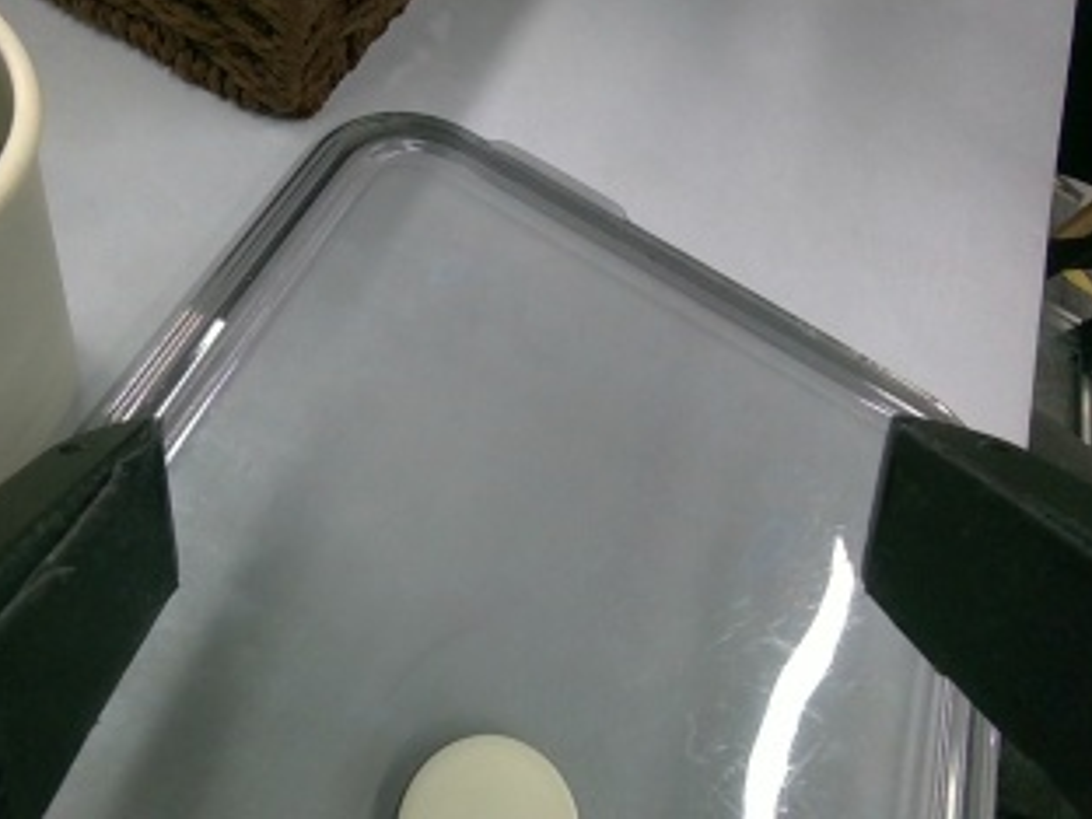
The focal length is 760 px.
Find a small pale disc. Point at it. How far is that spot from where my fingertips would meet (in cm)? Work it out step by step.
Where the fingertips would meet: pixel (509, 449), depth: about 11.4 cm
Small pale disc: pixel (488, 778), depth: about 14.0 cm
Ahead = object depth - fingertip depth = 14.0 - 11.4 = 2.6 cm
Right of the fingertips: about -0.2 cm
Down from the fingertips: about 6.3 cm
Distance = sqrt(ahead^2 + right^2 + down^2) = sqrt(2.6^2 + (-0.2)^2 + 6.3^2) = 6.8 cm
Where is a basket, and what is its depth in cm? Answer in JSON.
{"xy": [260, 40], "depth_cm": 17.2}
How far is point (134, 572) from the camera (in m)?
0.080
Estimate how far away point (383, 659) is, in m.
0.148
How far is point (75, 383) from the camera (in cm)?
15.1
